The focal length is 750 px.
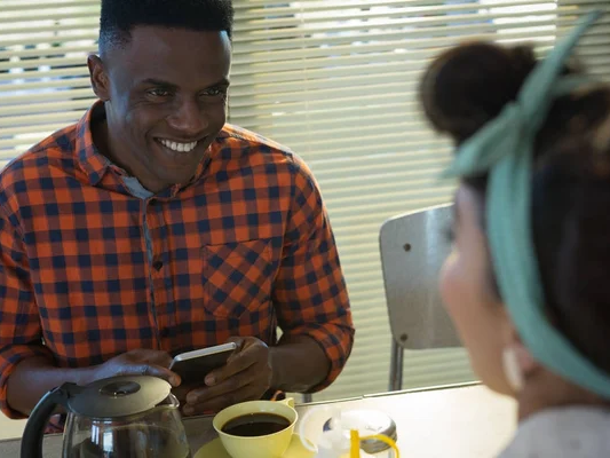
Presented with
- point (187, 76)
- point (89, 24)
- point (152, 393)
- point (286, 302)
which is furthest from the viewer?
point (89, 24)

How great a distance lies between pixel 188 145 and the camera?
1.46 meters

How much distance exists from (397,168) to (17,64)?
1.17m

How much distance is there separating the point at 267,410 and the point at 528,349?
0.68m

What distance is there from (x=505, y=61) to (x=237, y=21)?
1709mm

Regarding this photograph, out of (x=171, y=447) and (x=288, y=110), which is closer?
(x=171, y=447)

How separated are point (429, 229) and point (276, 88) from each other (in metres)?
0.74

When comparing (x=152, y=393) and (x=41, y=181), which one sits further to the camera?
(x=41, y=181)

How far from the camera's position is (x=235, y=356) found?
1.34 meters

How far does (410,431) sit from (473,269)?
66cm

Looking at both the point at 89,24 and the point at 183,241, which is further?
the point at 89,24

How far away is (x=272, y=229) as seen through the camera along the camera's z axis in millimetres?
1603

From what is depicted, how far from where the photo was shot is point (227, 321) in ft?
5.25

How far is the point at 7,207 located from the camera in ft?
4.90

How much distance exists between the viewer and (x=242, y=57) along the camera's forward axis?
2.24 metres

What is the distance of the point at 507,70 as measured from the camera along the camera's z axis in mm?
614

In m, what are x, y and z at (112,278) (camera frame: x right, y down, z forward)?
(-0.39, 0.10, 1.54)

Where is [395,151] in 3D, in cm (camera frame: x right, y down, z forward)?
(29, -24, 238)

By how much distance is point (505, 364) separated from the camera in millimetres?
618

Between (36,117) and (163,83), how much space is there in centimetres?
94

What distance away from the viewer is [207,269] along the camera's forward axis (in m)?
1.58

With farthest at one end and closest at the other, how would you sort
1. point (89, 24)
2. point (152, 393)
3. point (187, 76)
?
point (89, 24)
point (187, 76)
point (152, 393)

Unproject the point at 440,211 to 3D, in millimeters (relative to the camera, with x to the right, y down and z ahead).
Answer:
(321, -42, 1793)
